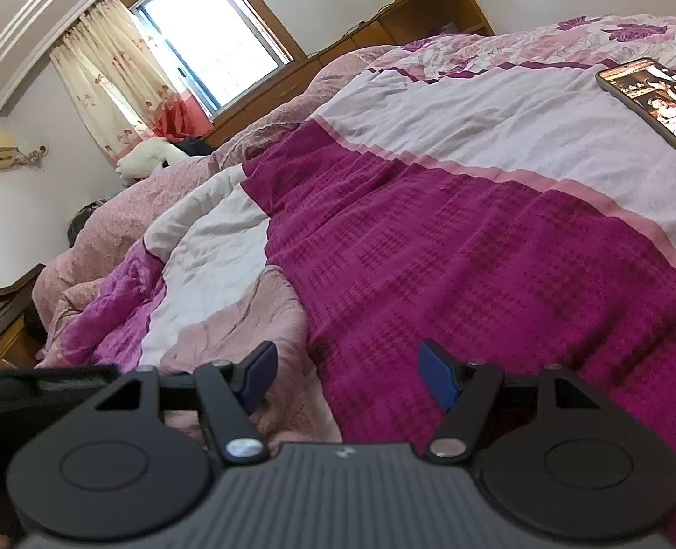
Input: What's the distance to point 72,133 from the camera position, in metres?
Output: 2.138
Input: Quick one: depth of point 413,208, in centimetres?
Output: 27.2
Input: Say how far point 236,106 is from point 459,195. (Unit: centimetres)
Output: 246.4
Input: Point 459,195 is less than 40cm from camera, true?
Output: Yes.
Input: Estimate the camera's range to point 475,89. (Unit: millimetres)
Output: 370
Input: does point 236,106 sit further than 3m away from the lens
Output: No.
